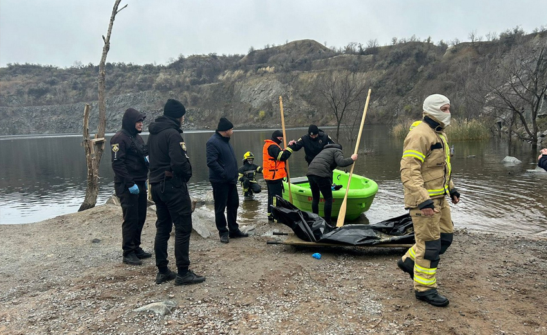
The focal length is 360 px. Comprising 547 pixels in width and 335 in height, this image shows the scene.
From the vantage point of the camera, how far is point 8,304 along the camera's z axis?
3809mm

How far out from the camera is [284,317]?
327cm

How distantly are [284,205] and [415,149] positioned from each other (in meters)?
2.75

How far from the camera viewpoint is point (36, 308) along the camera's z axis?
143 inches

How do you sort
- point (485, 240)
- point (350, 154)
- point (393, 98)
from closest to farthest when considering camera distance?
point (485, 240) < point (350, 154) < point (393, 98)

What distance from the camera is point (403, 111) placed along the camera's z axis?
55.2 metres

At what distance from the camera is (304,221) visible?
527 cm

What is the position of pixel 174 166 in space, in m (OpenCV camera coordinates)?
(-1.09, -0.01, 3.98)

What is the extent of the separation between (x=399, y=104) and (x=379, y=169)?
4668cm

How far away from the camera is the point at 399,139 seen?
1065 inches

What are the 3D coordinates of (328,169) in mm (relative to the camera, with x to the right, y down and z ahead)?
(969, 28, 6383)

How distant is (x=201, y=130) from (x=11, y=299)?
67228 mm

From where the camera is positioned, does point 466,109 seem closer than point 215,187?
No

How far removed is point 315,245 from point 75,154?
29.7m

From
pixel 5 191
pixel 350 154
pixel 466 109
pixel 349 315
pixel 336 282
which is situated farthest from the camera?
pixel 466 109

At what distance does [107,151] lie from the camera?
107 feet

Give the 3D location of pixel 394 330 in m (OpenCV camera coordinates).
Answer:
(1.00, 1.34, 2.99)

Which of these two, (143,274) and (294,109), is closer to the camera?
(143,274)

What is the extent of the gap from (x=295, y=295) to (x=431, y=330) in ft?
4.31

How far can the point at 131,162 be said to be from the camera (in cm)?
504

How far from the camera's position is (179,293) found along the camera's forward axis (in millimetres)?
3848

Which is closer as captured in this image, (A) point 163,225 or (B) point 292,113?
(A) point 163,225

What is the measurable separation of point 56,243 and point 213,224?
2.81 m
